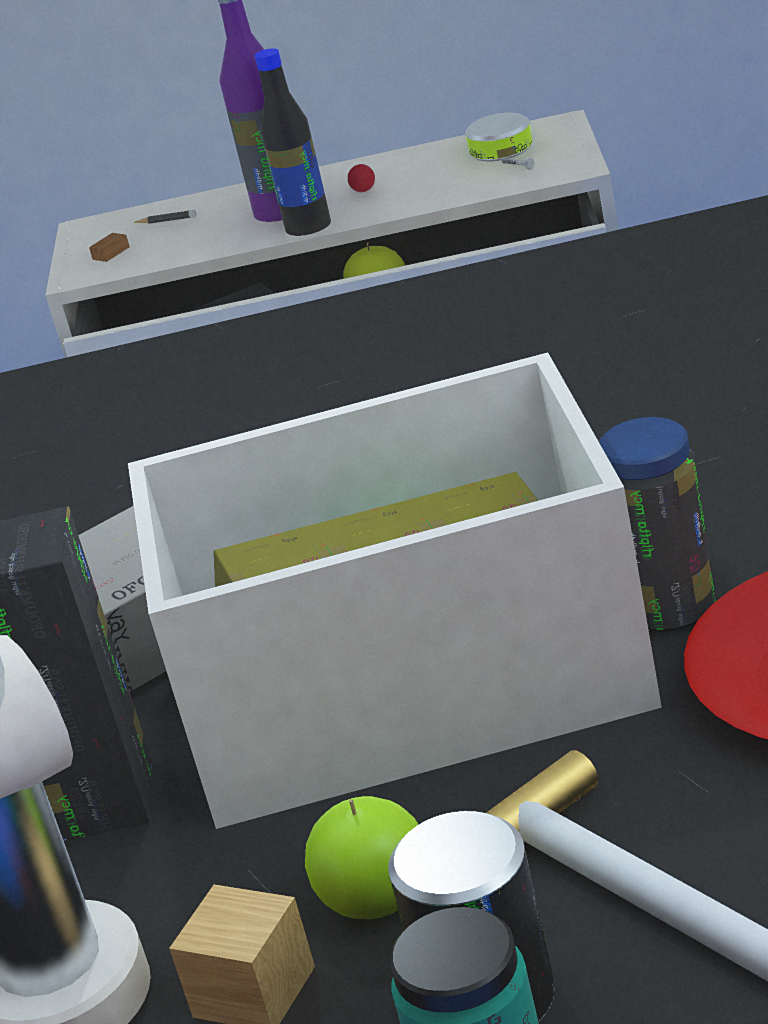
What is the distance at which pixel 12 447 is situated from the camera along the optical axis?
1907mm

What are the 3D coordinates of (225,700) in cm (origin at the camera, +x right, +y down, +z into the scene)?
(-9.9, 11.8, 133.1)

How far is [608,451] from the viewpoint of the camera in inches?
55.48

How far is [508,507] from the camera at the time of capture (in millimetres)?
1423

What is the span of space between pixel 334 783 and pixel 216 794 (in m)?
0.076

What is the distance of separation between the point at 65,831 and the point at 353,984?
0.858 feet

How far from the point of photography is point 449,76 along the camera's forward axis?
11.874 ft

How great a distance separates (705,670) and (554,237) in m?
1.264

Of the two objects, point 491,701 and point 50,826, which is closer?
point 50,826

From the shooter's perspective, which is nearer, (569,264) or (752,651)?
(752,651)

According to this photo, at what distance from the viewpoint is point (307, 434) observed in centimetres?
146.6

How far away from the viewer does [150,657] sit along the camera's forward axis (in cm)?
153.3

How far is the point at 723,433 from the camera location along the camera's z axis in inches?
65.89

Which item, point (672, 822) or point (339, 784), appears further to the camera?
point (339, 784)

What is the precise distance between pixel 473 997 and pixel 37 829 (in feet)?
0.905

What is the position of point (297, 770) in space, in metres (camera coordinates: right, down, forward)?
(-0.055, 0.166, 1.366)

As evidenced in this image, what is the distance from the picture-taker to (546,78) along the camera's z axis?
11.913ft
